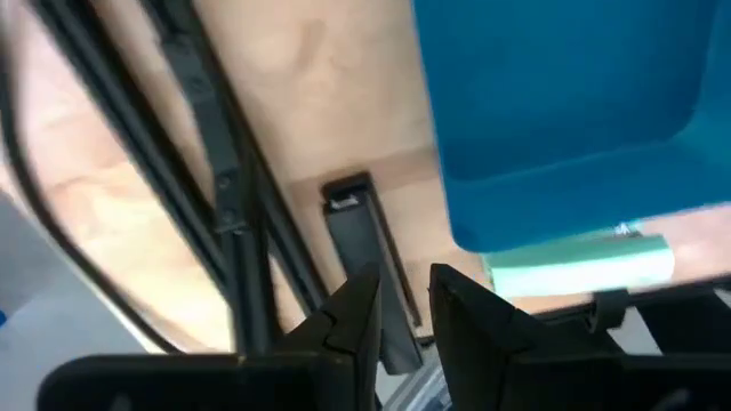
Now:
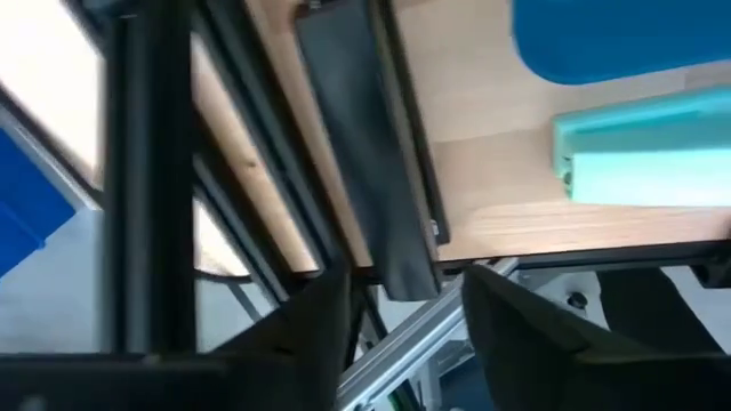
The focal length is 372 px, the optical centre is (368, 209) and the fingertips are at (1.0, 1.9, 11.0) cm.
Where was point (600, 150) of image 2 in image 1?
[510, 266]
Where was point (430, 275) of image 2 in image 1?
[413, 348]
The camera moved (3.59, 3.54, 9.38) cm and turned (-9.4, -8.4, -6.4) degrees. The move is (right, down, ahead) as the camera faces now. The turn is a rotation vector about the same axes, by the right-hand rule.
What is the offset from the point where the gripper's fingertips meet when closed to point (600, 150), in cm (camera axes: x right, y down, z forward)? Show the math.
Same point in image 1: (510, 266)
Lens distortion: small
Corrected for the turn = (510, 266) rotated by (9.4, 8.4, 6.4) degrees = (569, 226)
Parallax in y = 226 − 150 = 76 px
Pixels from centre = 226 − 209 = 17 px
Depth = (focal length × move down − pixels from centre × move ahead) ÷ parallax = (372 × 3.54 − 17 × 9.38) ÷ 76 = (1316.88 − 159.46) ÷ 76 = 1157.42 ÷ 76 = 15.2 cm
Right of the camera ≈ 9.6 cm
Down from the camera ≈ -2.5 cm
Offset = (right, down, depth) − fingertips = (9.6, -2.5, 15.2) − (1.0, 1.9, 11.0) = (8.6, -4.4, 4.2) cm
Between the fingers? no
